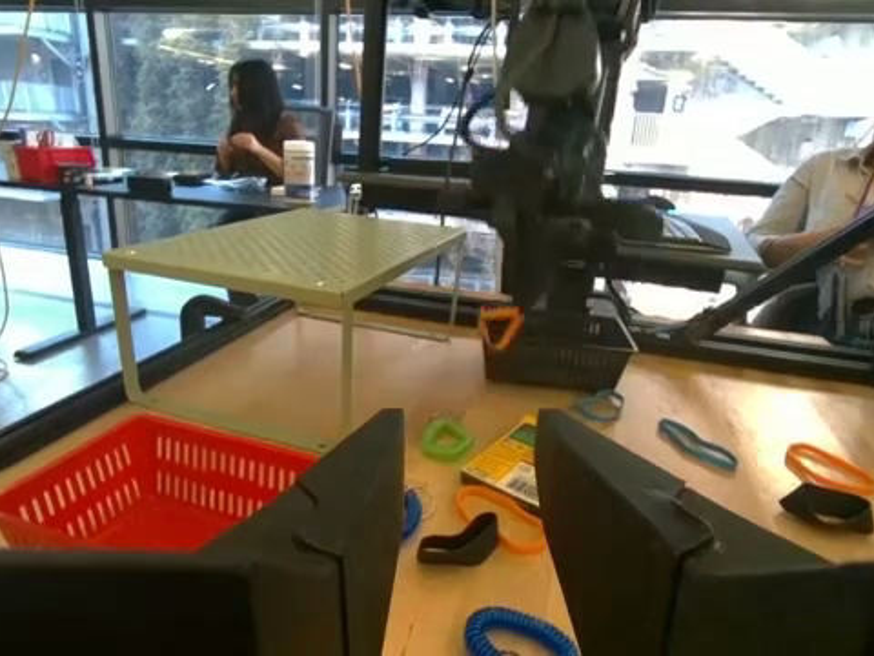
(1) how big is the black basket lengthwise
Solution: 14.0 cm.
